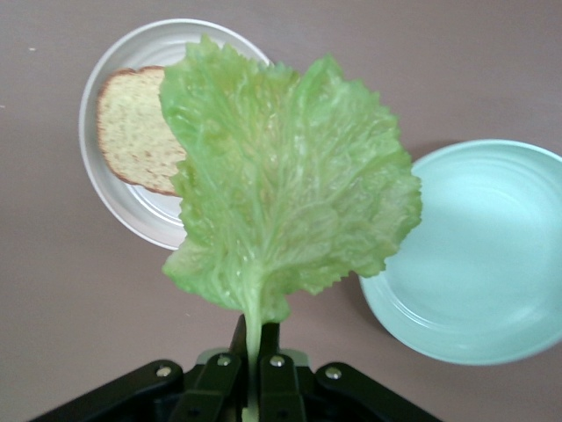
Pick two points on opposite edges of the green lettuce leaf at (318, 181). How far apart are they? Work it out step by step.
Physical span: about 9.9 cm
Edge pixels: (174, 184), (418, 180)
Span in the image = sqrt((418 - 174)^2 + (184 - 180)^2) = 244 px
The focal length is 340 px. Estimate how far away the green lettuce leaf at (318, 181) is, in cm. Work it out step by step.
Distance from the camera = focal length * physical span / span in the image = 340 * 9.9 / 244 = 13.8 cm
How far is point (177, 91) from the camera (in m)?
0.125
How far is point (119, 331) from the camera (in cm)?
37.9
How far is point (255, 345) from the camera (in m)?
0.132
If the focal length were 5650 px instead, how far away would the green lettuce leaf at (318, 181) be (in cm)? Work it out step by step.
Distance from the camera = focal length * physical span / span in the image = 5650 * 9.9 / 244 = 229.2 cm
